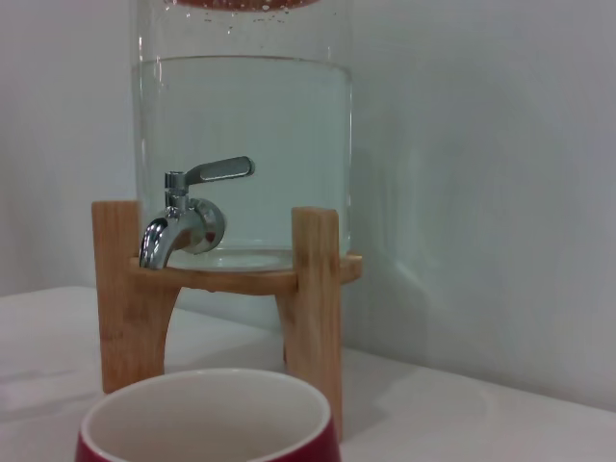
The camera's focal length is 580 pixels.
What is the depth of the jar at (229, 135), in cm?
38.9
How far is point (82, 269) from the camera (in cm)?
84.2
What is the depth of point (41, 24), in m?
0.844
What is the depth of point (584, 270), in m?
0.422
